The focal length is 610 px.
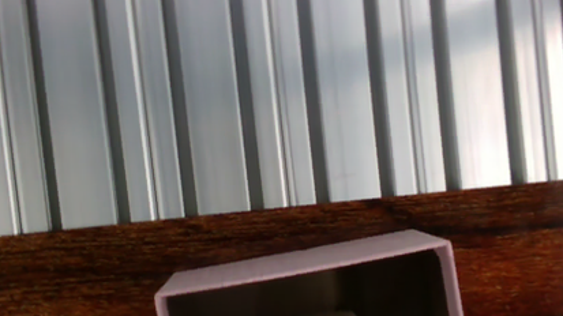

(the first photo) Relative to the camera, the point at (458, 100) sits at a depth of 38.1 cm.
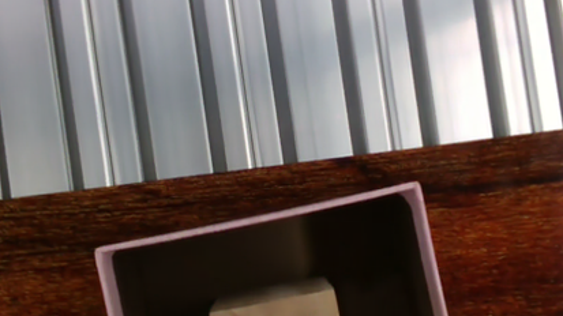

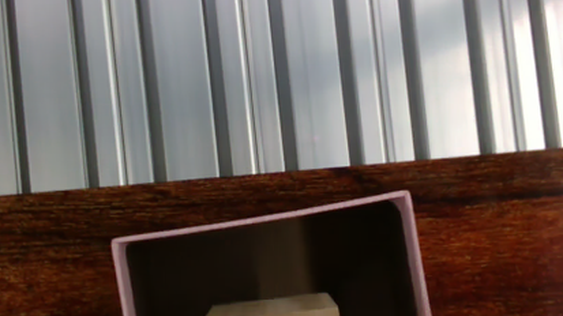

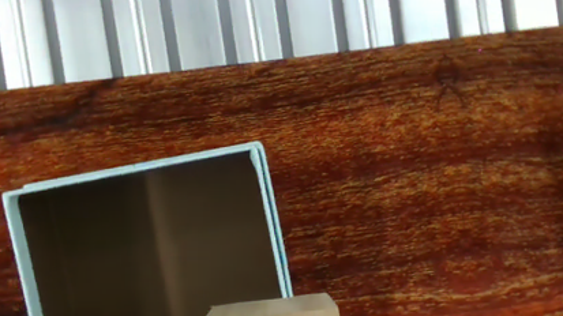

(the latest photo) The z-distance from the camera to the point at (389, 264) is 44.0 cm.
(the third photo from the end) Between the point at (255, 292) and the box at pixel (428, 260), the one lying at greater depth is the point at (255, 292).
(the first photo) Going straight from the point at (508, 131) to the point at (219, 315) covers 20.9 cm.
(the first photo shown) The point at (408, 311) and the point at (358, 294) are 3.2 cm apart.
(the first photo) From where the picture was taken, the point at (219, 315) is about 36.4 cm away.
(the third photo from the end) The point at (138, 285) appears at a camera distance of 32.8 cm.
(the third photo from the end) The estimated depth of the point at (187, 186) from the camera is 34.6 cm.
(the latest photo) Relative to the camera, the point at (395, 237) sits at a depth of 44.1 cm.
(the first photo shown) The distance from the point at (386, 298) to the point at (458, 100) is 12.9 cm.
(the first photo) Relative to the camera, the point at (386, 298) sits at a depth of 36.9 cm.
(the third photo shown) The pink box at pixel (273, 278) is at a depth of 36.4 cm.
